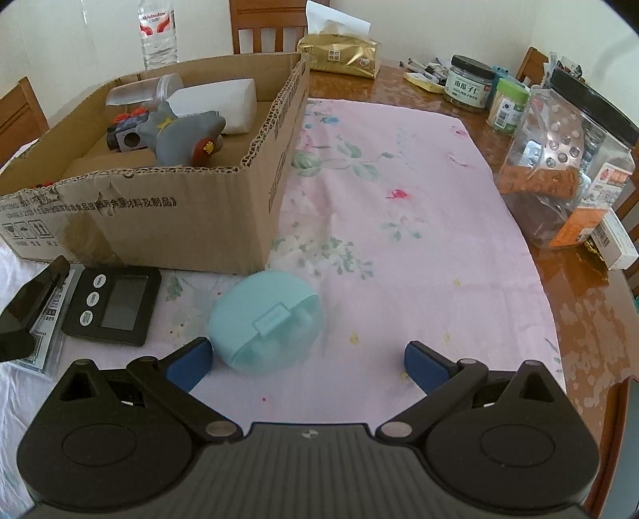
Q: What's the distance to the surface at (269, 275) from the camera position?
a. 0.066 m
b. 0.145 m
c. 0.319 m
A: b
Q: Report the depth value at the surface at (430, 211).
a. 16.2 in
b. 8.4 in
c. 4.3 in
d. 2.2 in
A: b
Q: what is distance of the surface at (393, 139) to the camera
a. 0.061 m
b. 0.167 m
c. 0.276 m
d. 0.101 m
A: c
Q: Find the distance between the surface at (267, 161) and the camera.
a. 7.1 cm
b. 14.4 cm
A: b
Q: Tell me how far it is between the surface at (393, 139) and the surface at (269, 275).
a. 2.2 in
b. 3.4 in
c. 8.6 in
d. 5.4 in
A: c
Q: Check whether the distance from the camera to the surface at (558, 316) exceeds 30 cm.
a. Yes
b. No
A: b
